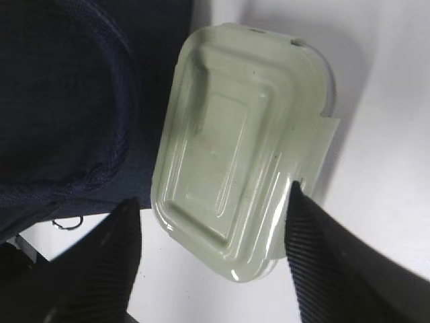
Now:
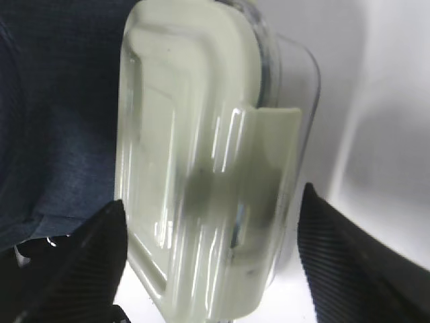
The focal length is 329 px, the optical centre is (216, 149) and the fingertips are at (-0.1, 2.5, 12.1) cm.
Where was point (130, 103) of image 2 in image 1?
[191, 104]
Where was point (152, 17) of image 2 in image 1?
[233, 45]
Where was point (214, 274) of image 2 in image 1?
[275, 225]
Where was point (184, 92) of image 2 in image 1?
[263, 102]
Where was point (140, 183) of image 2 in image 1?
[195, 167]
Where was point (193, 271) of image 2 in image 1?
[259, 225]
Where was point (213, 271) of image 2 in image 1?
[275, 223]
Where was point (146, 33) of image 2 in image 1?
[225, 54]
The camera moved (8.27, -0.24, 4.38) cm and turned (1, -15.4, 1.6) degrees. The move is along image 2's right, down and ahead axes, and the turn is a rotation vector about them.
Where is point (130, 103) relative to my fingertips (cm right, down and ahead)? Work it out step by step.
In image 1: (191, 104)
Lens distortion: small
Without the rotation = (191, 104) rotated by (-1, 15.4, -1.6) degrees = (279, 109)
Parallax in x = 279 - 130 = 149 px
Pixels from centre = 279 - 216 = 63 px
Depth = (focal length * move right - pixels from centre * move ahead) / parallax = (329 * 8.27 - 63 * 4.38) / 149 = (2720.83 - 275.94) / 149 = 2444.89 / 149 = 16.4 cm
Right of the camera = (x - centre x) * depth / focal length = (130 - 216) * 16.4 / 329 = -4.3 cm
Down from the camera = (y - centre y) * depth / focal length = (103 - 149) * 16.4 / 329 = -2.3 cm
From the fingertips = (right, down, depth) - fingertips = (-4.3, -2.3, 16.4) - (-0.1, 2.5, 12.1) = (-4.2, -4.8, 4.3) cm
Is that point where the fingertips would close? no
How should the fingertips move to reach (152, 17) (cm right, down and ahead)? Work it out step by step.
In image 1: (233, 45)
Lens distortion: small
Without the rotation = (233, 45) rotated by (-1, 15.4, -1.6) degrees = (322, 44)
Parallax in x = 322 - 152 = 170 px
Pixels from centre = 322 - 216 = 106 px
Depth = (focal length * move right - pixels from centre * move ahead) / parallax = (329 * 8.27 - 106 * 4.38) / 170 = (2720.83 - 464.28) / 170 = 2256.55 / 170 = 13.3 cm
Right of the camera = (x - centre x) * depth / focal length = (152 - 216) * 13.3 / 329 = -2.6 cm
Down from the camera = (y - centre y) * depth / focal length = (17 - 149) * 13.3 / 329 = -5.3 cm
From the fingertips = (right, down, depth) - fingertips = (-2.6, -5.3, 13.3) - (-0.1, 2.5, 12.1) = (-2.5, -7.8, 1.2) cm
Is that point where the fingertips would close? no
